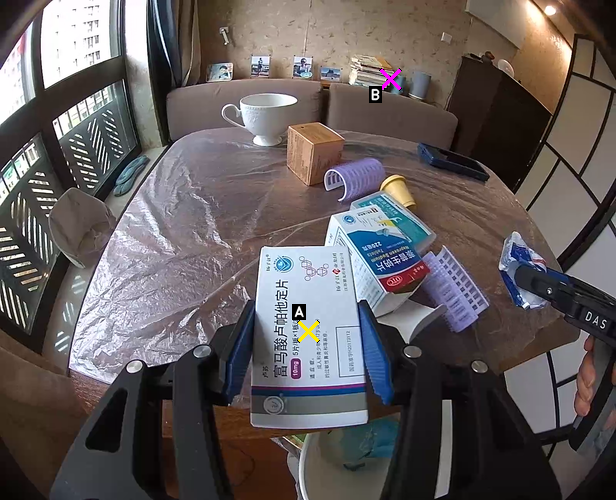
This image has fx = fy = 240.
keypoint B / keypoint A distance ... 174.7 centimetres.
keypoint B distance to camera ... 122.3 centimetres.
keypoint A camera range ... 10.0 centimetres.
